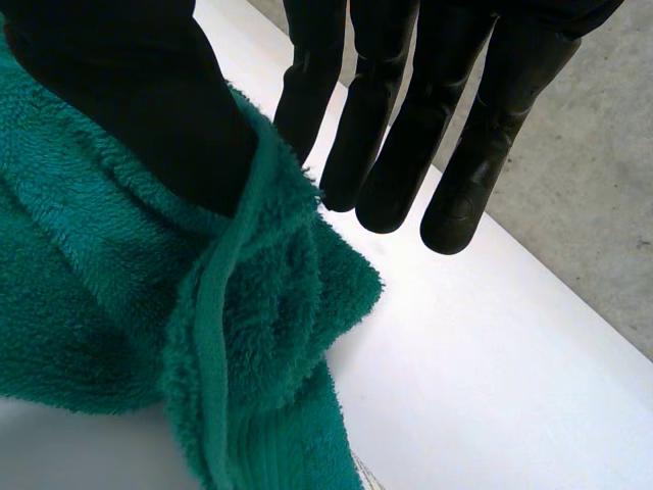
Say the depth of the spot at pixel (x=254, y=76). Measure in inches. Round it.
19 inches
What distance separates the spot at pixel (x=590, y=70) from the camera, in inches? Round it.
20 inches
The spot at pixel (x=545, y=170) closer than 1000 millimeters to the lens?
Yes
